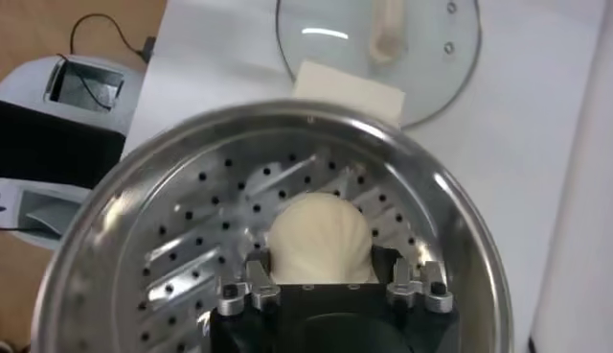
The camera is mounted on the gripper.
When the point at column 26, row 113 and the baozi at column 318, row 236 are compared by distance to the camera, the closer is the baozi at column 318, row 236.
